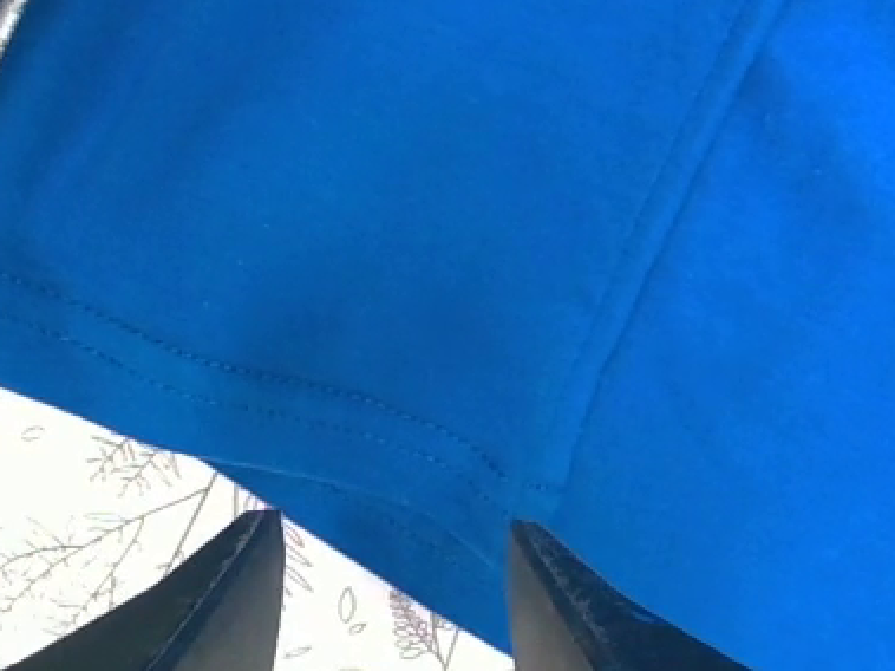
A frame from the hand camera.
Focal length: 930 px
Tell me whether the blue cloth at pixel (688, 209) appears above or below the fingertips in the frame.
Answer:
above
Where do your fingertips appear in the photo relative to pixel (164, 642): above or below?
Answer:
above
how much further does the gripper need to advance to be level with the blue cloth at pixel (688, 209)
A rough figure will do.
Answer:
40 mm
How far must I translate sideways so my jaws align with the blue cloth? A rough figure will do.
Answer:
48 mm right
